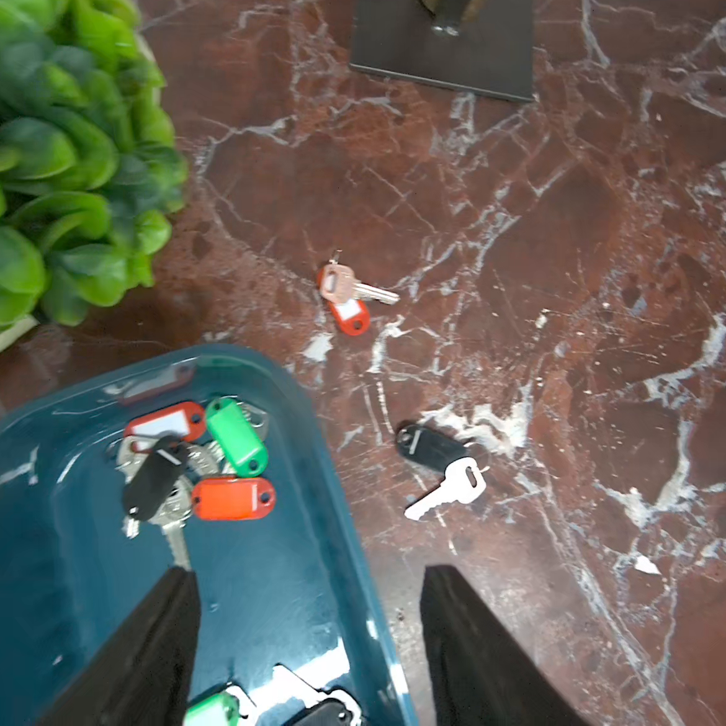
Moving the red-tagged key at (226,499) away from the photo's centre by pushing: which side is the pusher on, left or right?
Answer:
right
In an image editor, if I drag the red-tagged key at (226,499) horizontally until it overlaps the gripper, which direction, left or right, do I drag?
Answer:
right
